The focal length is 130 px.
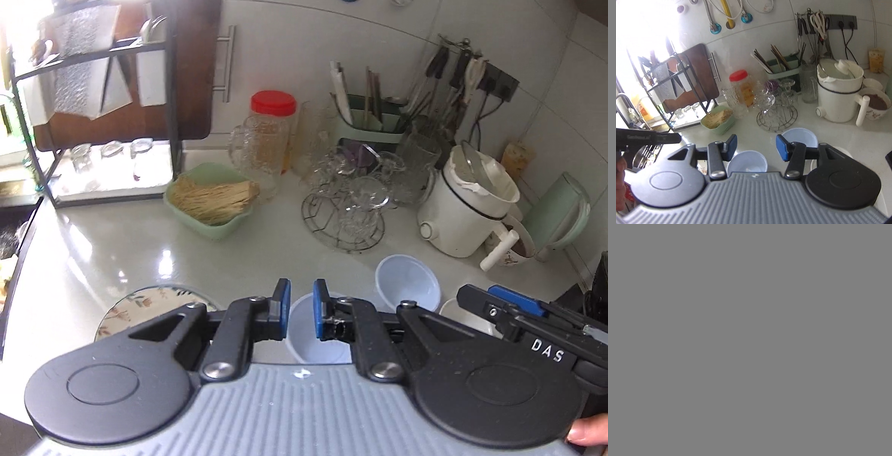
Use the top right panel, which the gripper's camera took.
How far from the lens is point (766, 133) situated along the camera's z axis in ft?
1.52

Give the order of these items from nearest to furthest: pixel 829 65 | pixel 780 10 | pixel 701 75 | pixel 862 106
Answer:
1. pixel 862 106
2. pixel 829 65
3. pixel 780 10
4. pixel 701 75

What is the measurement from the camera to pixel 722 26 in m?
0.51

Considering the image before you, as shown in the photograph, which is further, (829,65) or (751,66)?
(751,66)

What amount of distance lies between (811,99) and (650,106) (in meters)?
1.15

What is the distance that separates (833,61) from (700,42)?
1.982ft

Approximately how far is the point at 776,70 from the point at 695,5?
1.709 feet

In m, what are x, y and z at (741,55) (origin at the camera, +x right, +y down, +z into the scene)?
(-0.071, -0.249, 0.588)

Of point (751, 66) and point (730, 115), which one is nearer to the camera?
point (730, 115)

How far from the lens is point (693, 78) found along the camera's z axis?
53.2 cm

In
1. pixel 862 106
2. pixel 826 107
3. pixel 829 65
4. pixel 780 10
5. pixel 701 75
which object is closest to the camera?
pixel 862 106

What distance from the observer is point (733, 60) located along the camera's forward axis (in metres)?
0.60

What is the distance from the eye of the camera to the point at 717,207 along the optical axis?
34mm

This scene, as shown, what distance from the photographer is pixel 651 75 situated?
47.2 cm

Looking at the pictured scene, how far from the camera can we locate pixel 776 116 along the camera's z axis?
0.41 metres

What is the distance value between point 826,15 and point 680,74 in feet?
2.51

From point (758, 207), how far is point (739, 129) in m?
0.49

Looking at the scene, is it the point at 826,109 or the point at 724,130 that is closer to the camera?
the point at 826,109

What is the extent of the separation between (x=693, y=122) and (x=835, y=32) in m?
0.92

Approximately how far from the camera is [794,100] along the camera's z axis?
18.51 inches

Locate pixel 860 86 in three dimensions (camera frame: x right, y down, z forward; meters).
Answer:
(0.332, -0.063, 0.302)

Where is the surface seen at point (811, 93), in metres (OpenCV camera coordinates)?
(0.230, -0.054, 0.492)

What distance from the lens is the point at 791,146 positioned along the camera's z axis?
9.2 cm
